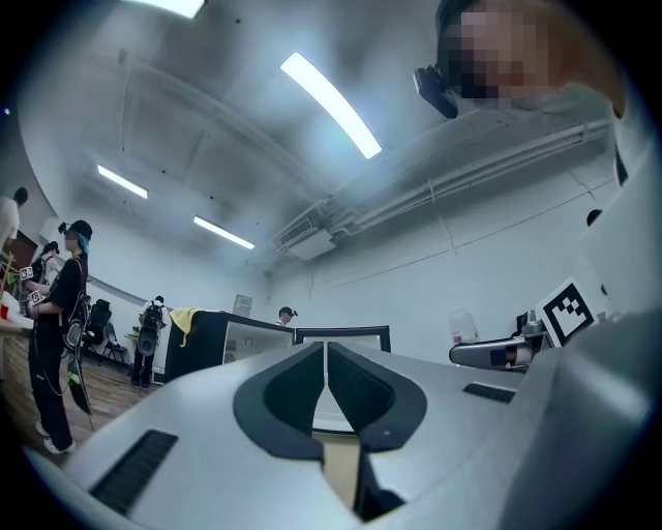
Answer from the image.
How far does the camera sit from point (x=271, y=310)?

~409.9cm

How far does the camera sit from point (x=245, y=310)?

~378.4cm

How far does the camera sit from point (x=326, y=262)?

~342.2cm

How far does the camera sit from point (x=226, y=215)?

~287.9cm

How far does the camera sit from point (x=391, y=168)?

~210.3cm

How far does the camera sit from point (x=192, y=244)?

~307.2cm

